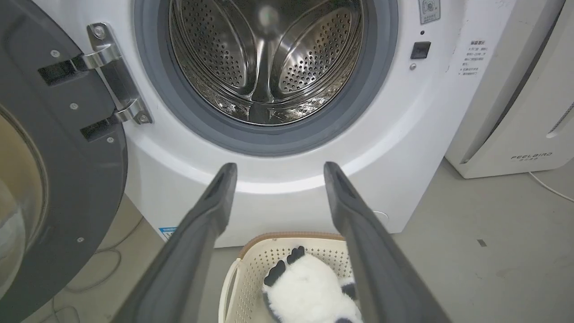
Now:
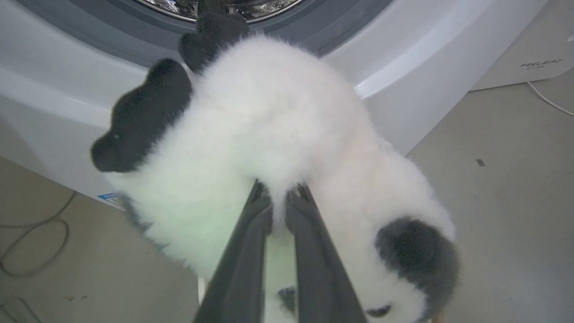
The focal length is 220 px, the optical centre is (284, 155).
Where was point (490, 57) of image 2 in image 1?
[439, 151]
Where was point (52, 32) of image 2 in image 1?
[180, 127]
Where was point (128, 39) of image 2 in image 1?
[215, 133]
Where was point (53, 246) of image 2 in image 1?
[105, 271]
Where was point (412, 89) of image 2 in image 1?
[385, 170]
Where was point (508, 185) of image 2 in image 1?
[512, 267]
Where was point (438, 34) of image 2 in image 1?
[392, 137]
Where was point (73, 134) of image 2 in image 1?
[167, 180]
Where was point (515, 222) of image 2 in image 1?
[519, 304]
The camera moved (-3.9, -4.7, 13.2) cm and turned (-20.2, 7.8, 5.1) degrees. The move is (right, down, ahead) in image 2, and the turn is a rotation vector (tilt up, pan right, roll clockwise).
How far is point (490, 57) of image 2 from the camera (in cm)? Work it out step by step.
Match in image 1: (439, 151)
Lens distortion: too large to triangulate
Depth by eye ≈ 25.8 cm
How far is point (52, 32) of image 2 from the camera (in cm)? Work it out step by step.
Match in image 1: (180, 127)
Lens distortion: too large to triangulate
Depth by eye ≈ 16.3 cm
